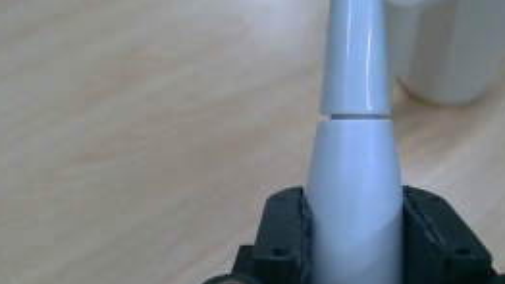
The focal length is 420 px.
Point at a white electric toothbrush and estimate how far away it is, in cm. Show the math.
Position in the image: (355, 182)
Edge pixels: (309, 198), (401, 199)
Size in pixels = sqrt((401 - 309)^2 + (199 - 198)^2) = 92 px
Actual size ≈ 2.0 cm
Depth = focal length * actual size / size in pixels = 420 * 2.0 / 92 = 9.1 cm
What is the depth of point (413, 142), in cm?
27.8
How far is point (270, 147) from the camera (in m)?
0.274
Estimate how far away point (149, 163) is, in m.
0.266
